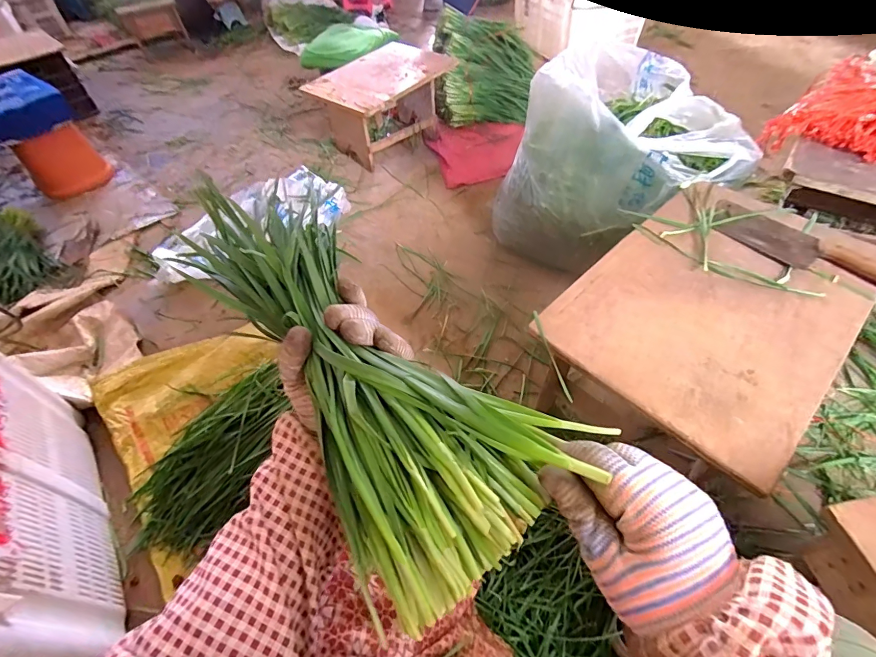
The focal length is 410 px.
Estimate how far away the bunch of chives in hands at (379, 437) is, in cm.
29.7
